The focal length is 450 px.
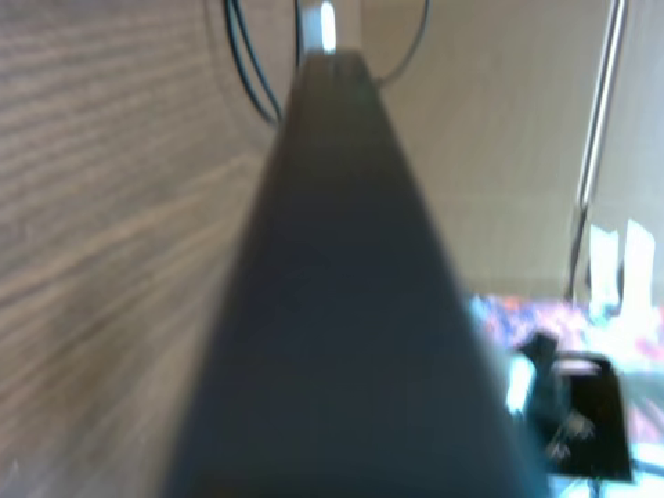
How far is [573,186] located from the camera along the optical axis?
860 mm

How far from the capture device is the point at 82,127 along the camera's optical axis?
0.191 m

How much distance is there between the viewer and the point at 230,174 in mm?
329

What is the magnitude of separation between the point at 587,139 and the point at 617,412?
2.443 ft

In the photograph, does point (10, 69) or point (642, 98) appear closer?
point (10, 69)

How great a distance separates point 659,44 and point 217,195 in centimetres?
83.5

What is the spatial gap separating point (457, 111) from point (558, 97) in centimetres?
17.8

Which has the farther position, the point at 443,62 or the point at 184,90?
the point at 443,62

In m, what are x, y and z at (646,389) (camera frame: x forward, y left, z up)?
(1.002, -0.715, -0.319)

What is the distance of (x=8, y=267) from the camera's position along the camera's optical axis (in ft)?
0.528

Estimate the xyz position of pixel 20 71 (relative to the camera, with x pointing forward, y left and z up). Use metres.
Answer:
(0.162, 0.112, 0.064)

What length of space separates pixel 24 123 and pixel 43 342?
0.274 ft

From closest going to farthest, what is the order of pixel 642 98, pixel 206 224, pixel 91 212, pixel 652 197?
pixel 91 212
pixel 206 224
pixel 642 98
pixel 652 197

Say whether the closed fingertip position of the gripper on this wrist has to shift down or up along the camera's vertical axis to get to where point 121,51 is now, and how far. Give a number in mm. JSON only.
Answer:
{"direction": "up", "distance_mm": 127}

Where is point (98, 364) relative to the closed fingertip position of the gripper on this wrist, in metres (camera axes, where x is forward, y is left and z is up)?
(0.111, 0.107, -0.019)

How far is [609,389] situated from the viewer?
0.750 ft

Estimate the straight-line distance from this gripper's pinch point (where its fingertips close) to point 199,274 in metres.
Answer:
0.216

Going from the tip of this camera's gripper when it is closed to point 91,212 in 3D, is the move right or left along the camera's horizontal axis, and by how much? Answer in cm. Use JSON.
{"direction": "left", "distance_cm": 10.6}

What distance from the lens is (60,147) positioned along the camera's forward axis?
7.08 inches

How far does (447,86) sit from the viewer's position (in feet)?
2.755

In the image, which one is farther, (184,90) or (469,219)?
(469,219)

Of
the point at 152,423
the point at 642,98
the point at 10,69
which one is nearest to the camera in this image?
the point at 10,69

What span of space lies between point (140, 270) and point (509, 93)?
0.784m

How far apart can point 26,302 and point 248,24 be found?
268 millimetres

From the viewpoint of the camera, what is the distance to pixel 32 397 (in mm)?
173

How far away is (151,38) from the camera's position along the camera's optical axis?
23.3 centimetres

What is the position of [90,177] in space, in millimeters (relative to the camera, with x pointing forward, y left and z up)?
(197, 106, 31)
